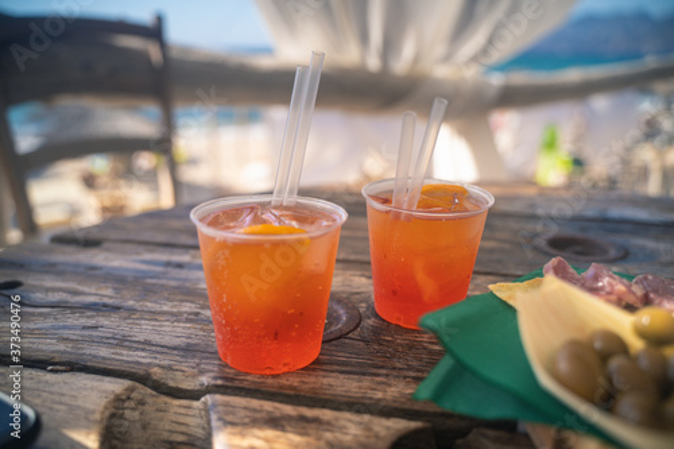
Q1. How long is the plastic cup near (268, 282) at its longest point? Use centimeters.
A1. 9.3 centimeters

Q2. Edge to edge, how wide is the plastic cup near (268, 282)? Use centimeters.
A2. 6.5 centimeters

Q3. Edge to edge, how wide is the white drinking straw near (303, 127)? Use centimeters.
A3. 0.6 centimeters

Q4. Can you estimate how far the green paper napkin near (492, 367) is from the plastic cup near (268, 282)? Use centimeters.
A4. 11.6 centimeters

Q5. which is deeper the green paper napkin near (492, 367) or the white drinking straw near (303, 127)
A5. the white drinking straw

